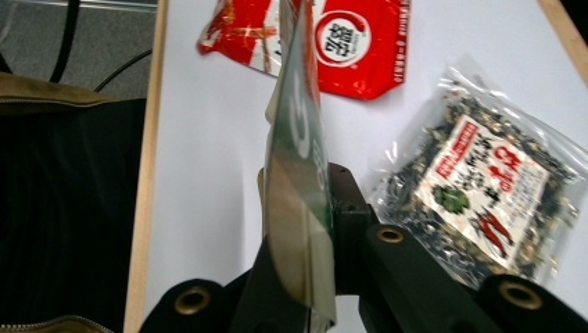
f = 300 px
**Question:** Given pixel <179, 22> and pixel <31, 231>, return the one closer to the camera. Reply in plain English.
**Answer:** Going with pixel <31, 231>.

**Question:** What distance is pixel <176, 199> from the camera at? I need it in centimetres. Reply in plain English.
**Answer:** Roughly 24.6 cm.

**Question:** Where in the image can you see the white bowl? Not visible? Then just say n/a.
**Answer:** n/a

